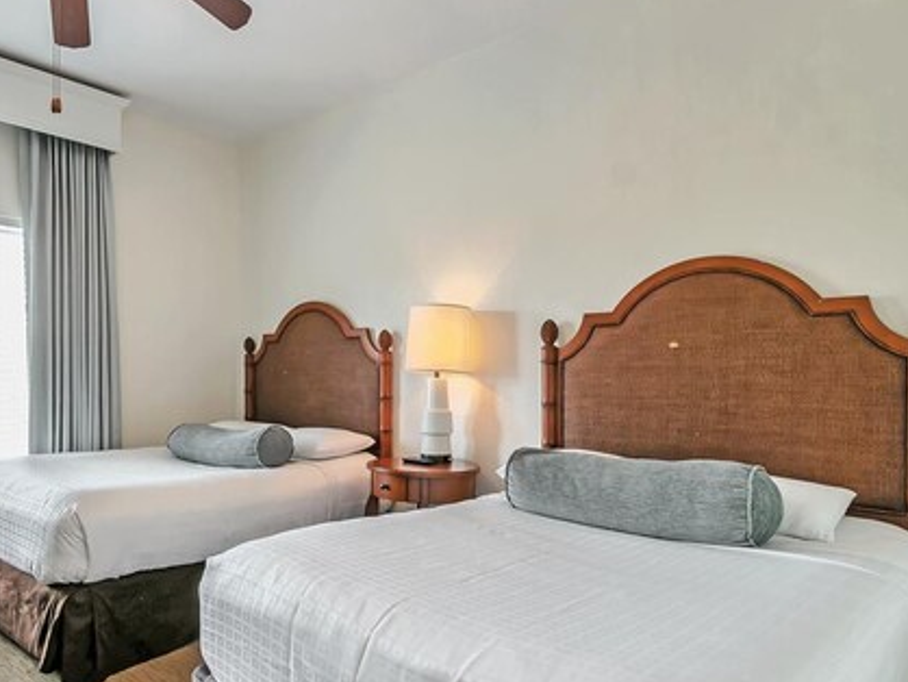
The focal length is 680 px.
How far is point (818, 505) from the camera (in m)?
2.014
